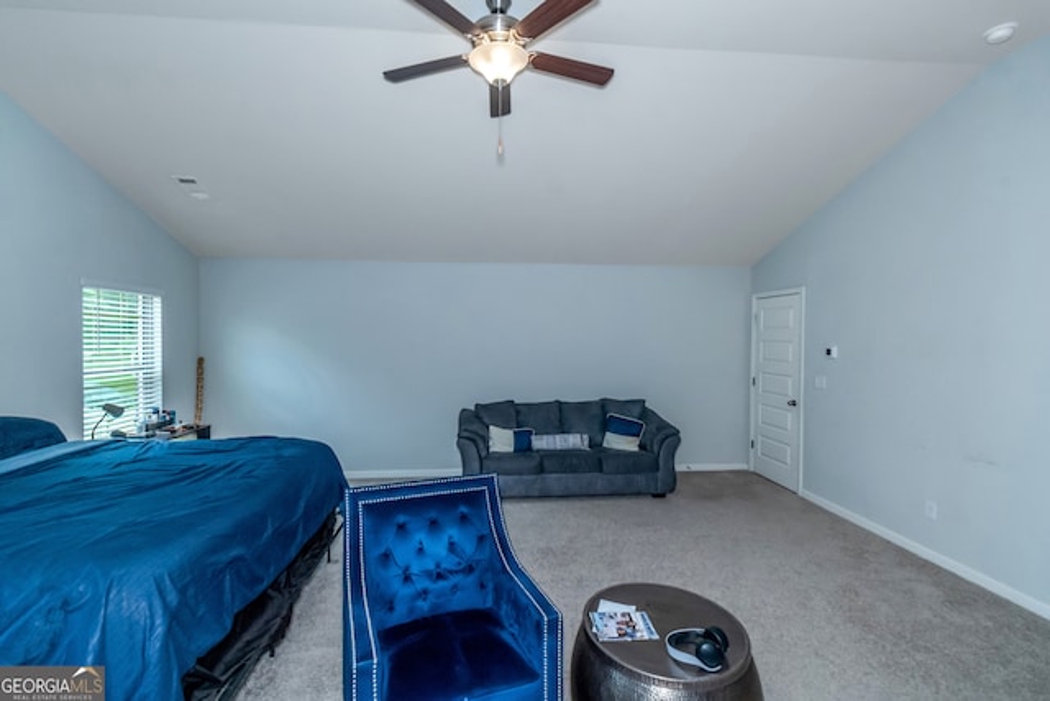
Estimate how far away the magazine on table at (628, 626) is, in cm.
189.7
